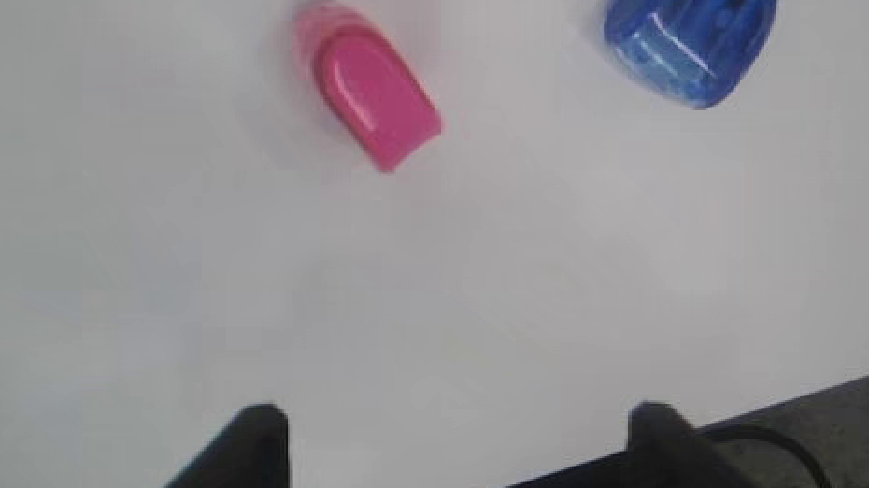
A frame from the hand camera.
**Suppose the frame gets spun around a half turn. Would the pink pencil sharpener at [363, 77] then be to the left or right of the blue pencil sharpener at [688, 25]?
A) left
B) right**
B

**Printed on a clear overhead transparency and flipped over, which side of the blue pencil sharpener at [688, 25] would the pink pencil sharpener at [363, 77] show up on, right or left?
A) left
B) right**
B

